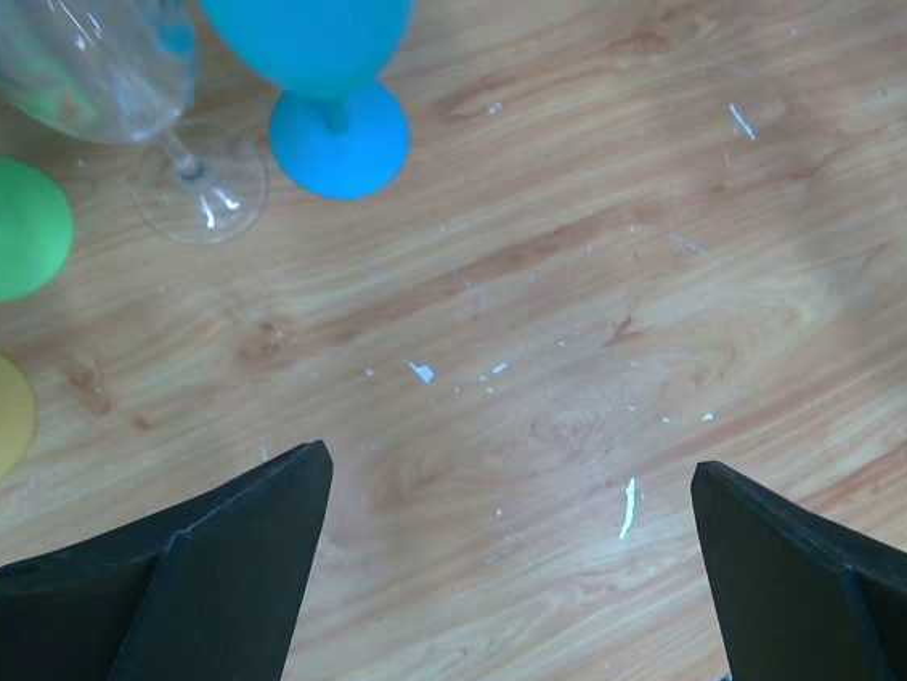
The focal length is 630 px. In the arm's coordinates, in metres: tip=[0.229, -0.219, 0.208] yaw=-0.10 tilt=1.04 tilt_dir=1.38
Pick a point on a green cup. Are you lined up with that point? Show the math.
Green cup: pixel (29, 209)
Going straight down, the gripper lands at: (455, 482)
Offset right in the image ~ -0.221 m
Offset up in the image ~ 0.129 m
Image right, in the arm's axes = (cos(yaw), sin(yaw)) = (cos(-0.10), sin(-0.10)) = (0.995, -0.100)
Image up, in the arm's axes = (-sin(yaw), cos(yaw)) = (0.100, 0.995)
Move = offset right * image right + offset up * image up = -0.221 * (0.995, -0.100) + 0.129 * (0.100, 0.995) = (-0.207, 0.150) m
Goal = tip + move = (0.229, -0.219) + (-0.207, 0.150) = (0.022, -0.069) m
Distance to move = sqrt((-0.207)**2 + 0.150**2) = 0.256 m
Lined up (within 0.02 m)? 0.256 >= 0.02, so no
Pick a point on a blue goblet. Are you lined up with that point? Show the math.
Blue goblet: pixel (339, 129)
Going straight down, the gripper lands at: (455, 482)
Offset right in the image ~ -0.072 m
Offset up in the image ~ 0.188 m
Image right, in the arm's axes = (cos(yaw), sin(yaw)) = (cos(-0.10), sin(-0.10)) = (0.995, -0.100)
Image up, in the arm's axes = (-sin(yaw), cos(yaw)) = (0.100, 0.995)
Move = offset right * image right + offset up * image up = -0.072 * (0.995, -0.100) + 0.188 * (0.100, 0.995) = (-0.053, 0.194) m
Goal = tip + move = (0.229, -0.219) + (-0.053, 0.194) = (0.176, -0.025) m
Distance to move = sqrt((-0.053)**2 + 0.194**2) = 0.201 m
Lined up (within 0.02 m)? 0.201 >= 0.02, so no
